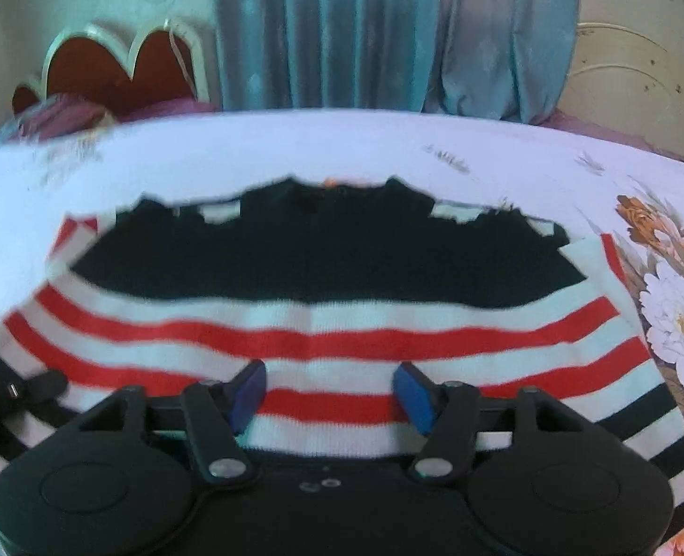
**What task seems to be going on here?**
The gripper seems to be about to handle or fold a striped knitted garment laid out flat.

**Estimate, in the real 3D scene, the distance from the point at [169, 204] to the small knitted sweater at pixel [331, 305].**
20.0 cm

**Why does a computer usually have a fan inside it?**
The fan moves air through the computer to keep its parts from overheating.

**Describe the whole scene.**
A knitted garment with black, white and red stripes lies on a pale surface with a floral print. A black two-fingered gripper is in the foreground. Behind the surface are blue-green curtains and a brown shape with a pale scalloped border.

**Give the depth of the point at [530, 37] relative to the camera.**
101.2 cm

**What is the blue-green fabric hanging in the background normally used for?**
Covering a window or opening

